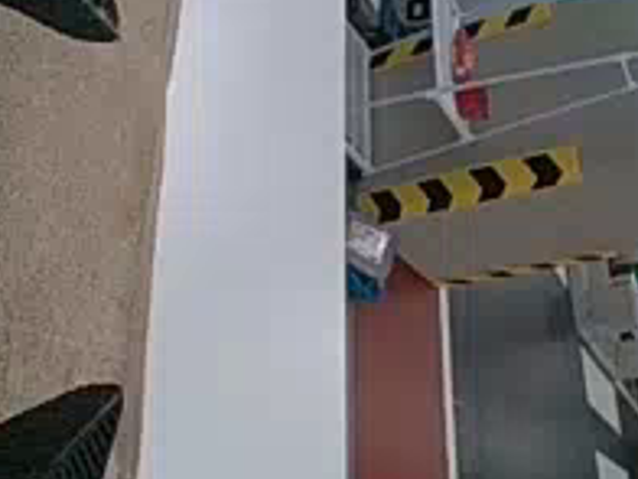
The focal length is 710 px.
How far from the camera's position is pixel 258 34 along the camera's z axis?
51.5cm

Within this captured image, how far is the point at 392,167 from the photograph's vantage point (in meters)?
2.505

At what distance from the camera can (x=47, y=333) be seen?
12.14 inches

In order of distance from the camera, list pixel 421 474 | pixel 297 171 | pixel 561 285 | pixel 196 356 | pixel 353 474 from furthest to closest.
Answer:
1. pixel 561 285
2. pixel 421 474
3. pixel 353 474
4. pixel 297 171
5. pixel 196 356

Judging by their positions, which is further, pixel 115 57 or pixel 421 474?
pixel 421 474

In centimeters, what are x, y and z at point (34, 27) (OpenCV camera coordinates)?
(-12.6, -9.5, 32.5)

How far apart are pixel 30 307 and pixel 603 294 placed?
7.035 metres

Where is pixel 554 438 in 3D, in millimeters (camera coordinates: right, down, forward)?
(1673, 1406, 4897)

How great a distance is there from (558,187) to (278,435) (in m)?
2.062

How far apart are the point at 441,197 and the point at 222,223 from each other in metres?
2.046

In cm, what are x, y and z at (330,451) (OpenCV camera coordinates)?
(0.9, 14.3, 48.7)

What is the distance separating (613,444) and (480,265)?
5543 mm

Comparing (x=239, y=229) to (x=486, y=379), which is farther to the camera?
(x=486, y=379)

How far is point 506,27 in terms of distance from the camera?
8.253 feet

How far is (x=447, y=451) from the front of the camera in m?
2.980

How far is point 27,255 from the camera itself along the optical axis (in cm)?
30.6

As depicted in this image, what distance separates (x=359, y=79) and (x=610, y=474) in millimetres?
5709

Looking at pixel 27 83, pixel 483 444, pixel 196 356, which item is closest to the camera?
pixel 27 83

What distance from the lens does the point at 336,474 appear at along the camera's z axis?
1.605ft

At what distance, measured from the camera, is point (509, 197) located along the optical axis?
93.53 inches

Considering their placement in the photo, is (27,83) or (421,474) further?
(421,474)

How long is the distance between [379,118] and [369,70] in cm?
25.3

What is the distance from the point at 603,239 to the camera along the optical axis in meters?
2.648
